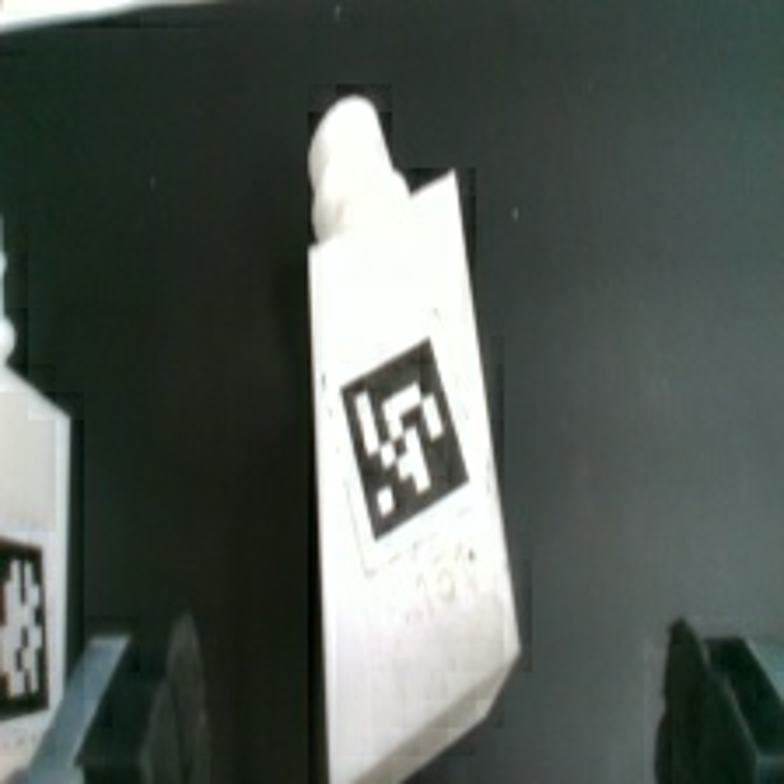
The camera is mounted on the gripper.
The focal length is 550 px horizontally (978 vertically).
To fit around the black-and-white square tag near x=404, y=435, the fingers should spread 19 millimeters.
